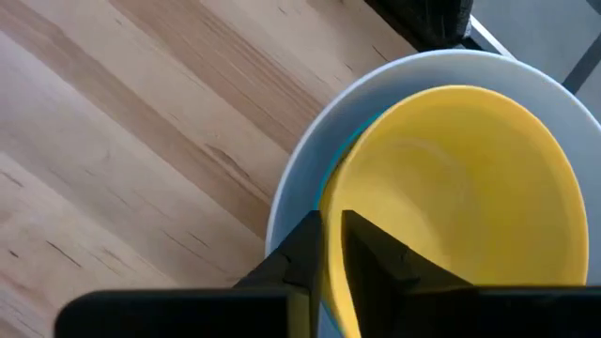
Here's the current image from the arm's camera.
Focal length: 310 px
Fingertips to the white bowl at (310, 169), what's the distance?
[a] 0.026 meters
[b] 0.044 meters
a
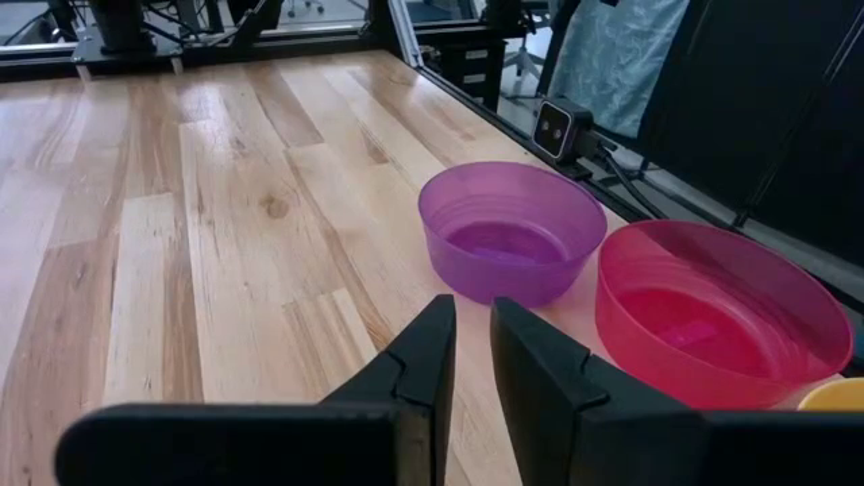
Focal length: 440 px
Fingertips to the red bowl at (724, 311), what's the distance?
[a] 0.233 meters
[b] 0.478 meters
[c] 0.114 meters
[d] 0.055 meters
a
